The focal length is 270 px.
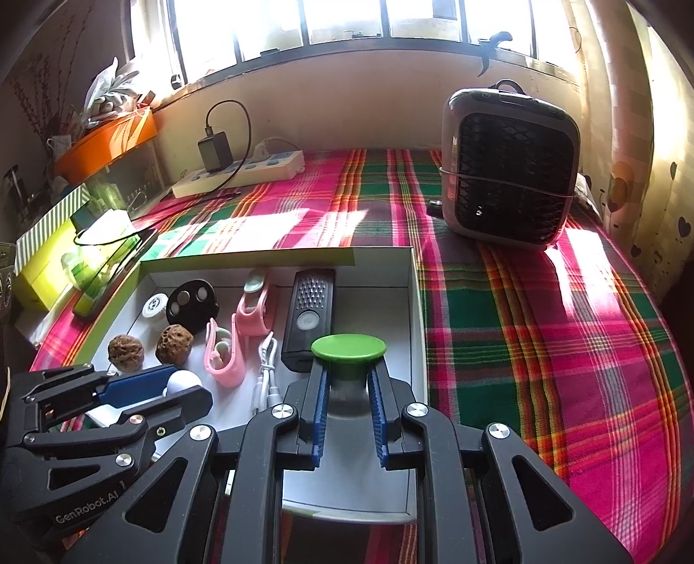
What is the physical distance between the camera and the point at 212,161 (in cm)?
39.4

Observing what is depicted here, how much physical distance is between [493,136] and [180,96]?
23.79 inches

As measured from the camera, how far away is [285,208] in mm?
301

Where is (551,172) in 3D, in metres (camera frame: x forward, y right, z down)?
(0.146, 0.152, -0.084)

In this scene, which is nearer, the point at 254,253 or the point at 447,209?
the point at 254,253

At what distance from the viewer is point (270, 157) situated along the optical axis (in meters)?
0.406

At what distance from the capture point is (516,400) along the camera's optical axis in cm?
11.8

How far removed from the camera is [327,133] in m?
0.449

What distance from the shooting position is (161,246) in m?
0.288

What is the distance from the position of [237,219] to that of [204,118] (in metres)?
0.341

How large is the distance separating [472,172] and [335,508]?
9.06 inches

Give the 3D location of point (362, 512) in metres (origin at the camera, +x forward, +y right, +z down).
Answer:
(0.087, 0.007, 0.103)

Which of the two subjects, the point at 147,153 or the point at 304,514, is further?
the point at 147,153

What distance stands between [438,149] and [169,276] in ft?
1.524

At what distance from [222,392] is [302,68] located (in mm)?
499

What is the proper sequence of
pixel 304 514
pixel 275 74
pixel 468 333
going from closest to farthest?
pixel 304 514, pixel 468 333, pixel 275 74

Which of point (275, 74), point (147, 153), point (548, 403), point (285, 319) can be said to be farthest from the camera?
point (147, 153)

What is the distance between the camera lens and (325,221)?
0.886 feet

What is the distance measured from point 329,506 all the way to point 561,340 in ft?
0.570

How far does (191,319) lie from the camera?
0.550 feet

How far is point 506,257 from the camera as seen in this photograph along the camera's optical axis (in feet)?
0.664

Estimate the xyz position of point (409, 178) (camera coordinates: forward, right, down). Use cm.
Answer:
(34.2, 8.5, -14.2)

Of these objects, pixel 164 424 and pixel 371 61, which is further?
pixel 371 61
